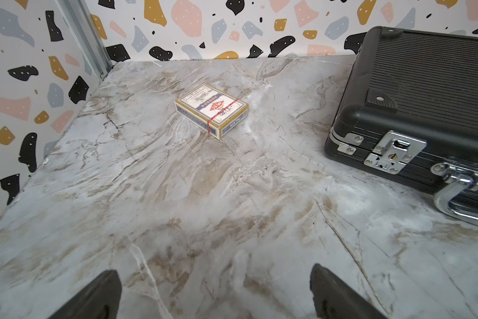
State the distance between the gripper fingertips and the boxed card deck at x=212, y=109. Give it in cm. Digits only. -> 20.0
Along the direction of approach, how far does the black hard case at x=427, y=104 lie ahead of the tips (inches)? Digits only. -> 4.4
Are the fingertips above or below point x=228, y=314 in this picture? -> above
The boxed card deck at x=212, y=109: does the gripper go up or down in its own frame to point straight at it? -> up
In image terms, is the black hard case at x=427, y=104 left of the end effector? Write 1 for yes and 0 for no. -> 0
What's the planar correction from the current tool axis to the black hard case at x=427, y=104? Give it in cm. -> right: 18.2, up: 5.4
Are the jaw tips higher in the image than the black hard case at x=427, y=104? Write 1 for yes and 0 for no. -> 0
